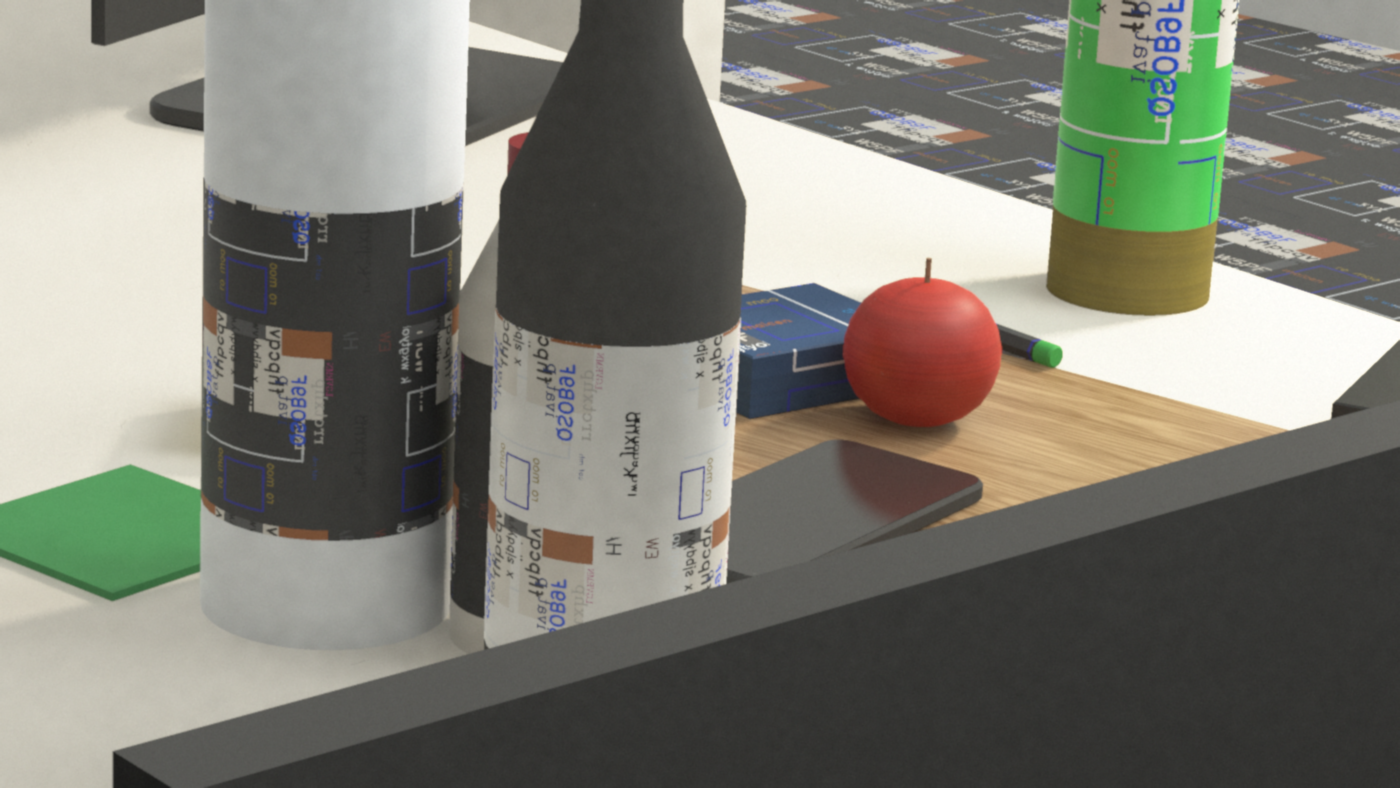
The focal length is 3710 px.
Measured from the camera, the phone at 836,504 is 1.41 m away.
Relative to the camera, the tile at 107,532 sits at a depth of 1.35 m.
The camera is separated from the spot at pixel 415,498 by 1.26 m.
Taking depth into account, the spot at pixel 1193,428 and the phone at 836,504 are 0.21 m apart.
